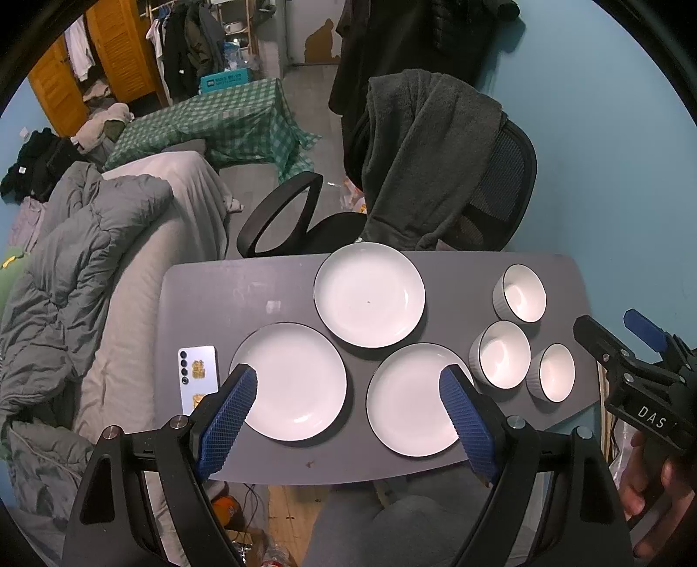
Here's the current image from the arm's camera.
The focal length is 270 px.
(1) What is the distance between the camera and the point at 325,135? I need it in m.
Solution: 1.494
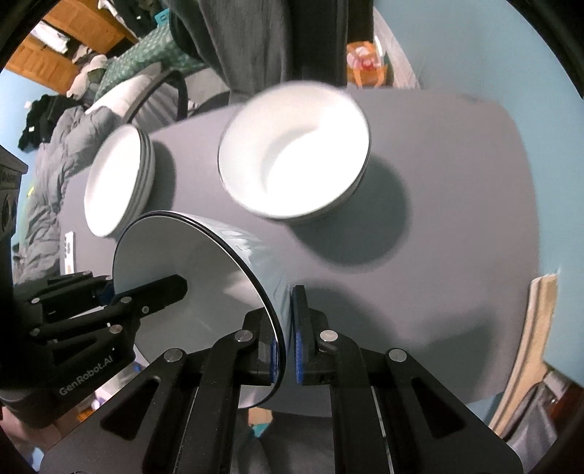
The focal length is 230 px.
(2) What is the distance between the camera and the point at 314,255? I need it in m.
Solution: 0.227
